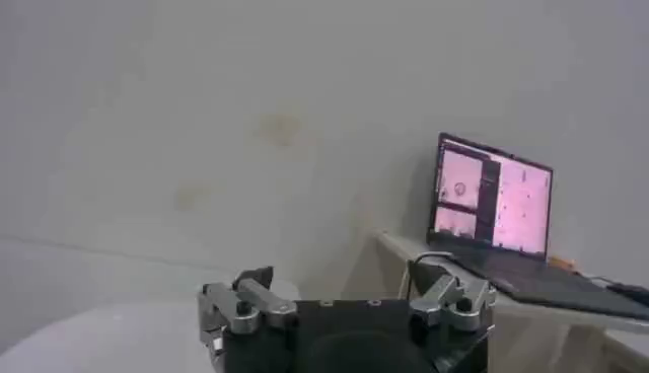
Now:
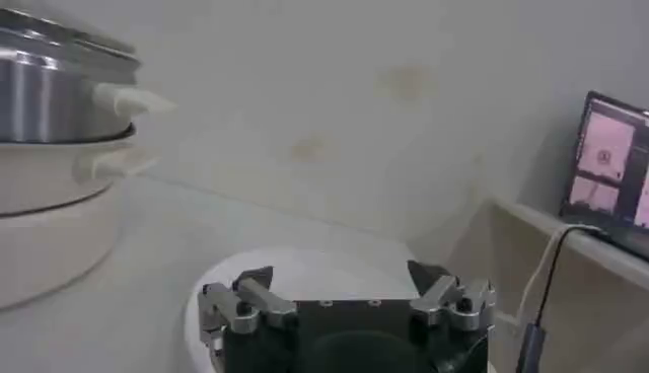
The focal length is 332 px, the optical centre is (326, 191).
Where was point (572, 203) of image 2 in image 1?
[437, 231]
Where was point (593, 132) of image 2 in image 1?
[448, 167]
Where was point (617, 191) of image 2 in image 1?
[474, 217]
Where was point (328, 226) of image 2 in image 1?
[213, 273]
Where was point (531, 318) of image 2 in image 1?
hidden
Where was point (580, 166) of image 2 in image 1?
[441, 198]
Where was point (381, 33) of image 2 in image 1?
[252, 88]
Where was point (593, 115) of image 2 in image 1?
[446, 152]
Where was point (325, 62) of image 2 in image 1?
[199, 115]
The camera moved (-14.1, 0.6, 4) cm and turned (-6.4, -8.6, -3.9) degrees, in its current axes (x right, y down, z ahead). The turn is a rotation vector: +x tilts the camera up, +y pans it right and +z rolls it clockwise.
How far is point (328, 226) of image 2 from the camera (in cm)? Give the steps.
In image 1: (213, 273)
Lens distortion: small
Without the rotation = (213, 273) rotated by (6.4, 8.6, 3.9) degrees = (264, 226)
Disparity in x = 264 - 328 = -64 px
Pixels from centre = 264 - 326 = -62 px
Depth = (focal length * move right - pixels from centre * move ahead) / disparity = (332 * (-14.1) - (-62) * 4) / (-64) = (-4681.2 - (-248)) / (-64) = -4433.2 / (-64) = 69.3 cm
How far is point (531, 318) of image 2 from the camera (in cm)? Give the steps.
In image 1: hidden, so can't triangulate
Depth by eye: about 54.0 cm
